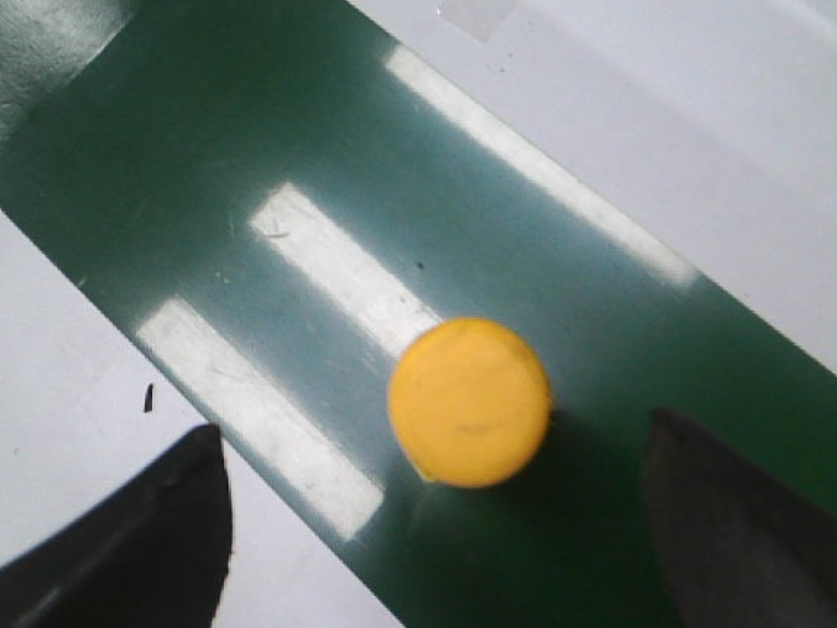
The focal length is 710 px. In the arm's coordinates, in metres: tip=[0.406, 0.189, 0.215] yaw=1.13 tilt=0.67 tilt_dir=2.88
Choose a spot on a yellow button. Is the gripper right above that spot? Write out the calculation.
Yellow button: at (468, 387)
Where the gripper would land: (468, 477)
Offset right in the picture ≈ 0.001 m
Offset up in the picture ≈ 0.019 m
Picture right, in the arm's axes = (cos(yaw), sin(yaw)) = (cos(1.13), sin(1.13)) = (0.427, 0.904)
Picture up, in the arm's axes = (-sin(yaw), cos(yaw)) = (-0.904, 0.427)
Move = offset right × picture right + offset up × picture up = 0.001 × (0.427, 0.904) + 0.019 × (-0.904, 0.427) = (-0.017, 0.009) m
Goal = tip + move = (0.406, 0.189) + (-0.017, 0.009) = (0.389, 0.198) m
Distance to move = √((-0.017)² + 0.009²) = 0.019 m
Lined up (within 0.02 m)? 0.019 < 0.02, so yes
